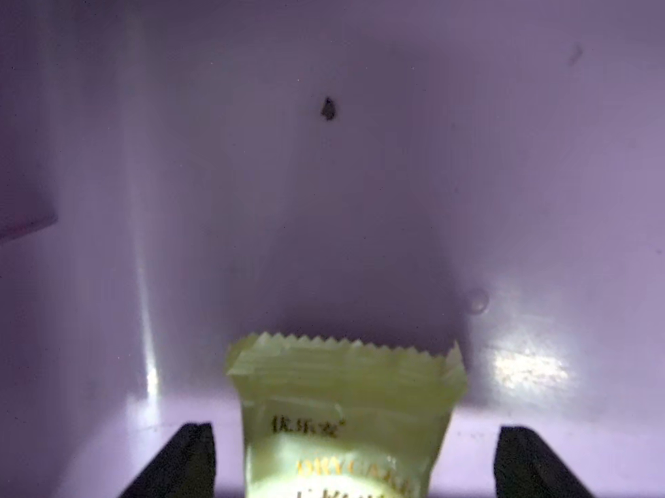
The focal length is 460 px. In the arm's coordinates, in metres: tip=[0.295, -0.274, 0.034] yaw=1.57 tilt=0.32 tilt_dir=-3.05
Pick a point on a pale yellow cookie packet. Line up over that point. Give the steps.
Pale yellow cookie packet: pixel (340, 478)
Going straight down, the gripper lands at: (358, 446)
Gap right in the picture ≈ -0.004 m
Gap up in the picture ≈ -0.007 m
Picture right, in the arm's axes = (cos(yaw), sin(yaw)) = (cos(1.57), sin(1.57)) = (0.001, 1.000)
Picture up, in the arm's axes = (-sin(yaw), cos(yaw)) = (-1.000, 0.001)
Move = gap right × picture right + gap up × picture up = -0.004 × (0.001, 1.000) + (-0.007) × (-1.000, 0.001) = (0.007, -0.004) m
Target = tip + move = (0.295, -0.274) + (0.007, -0.004) = (0.302, -0.278) m
Distance to move = √(0.007² + (-0.004)²) = 0.008 m
Already lined up (within 0.02 m)? 0.008 < 0.02, so yes
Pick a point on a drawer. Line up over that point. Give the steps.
Drawer: pixel (629, 152)
Going straight down, the gripper lands at: (358, 446)
Gap right in the picture ≈ 0.061 m
Gap up in the picture ≈ 0.058 m
Picture right, in the arm's axes = (cos(yaw), sin(yaw)) = (cos(1.57), sin(1.57)) = (0.001, 1.000)
Picture up, in the arm's axes = (-sin(yaw), cos(yaw)) = (-1.000, 0.001)
Move = gap right × picture right + gap up × picture up = 0.061 × (0.001, 1.000) + 0.058 × (-1.000, 0.001) = (-0.058, 0.061) m
Target = tip + move = (0.295, -0.274) + (-0.058, 0.061) = (0.237, -0.213) m
Distance to move = √((-0.058)² + 0.061²) = 0.084 m
Already lined up (within 0.02 m)? 0.084 ≥ 0.02, so no
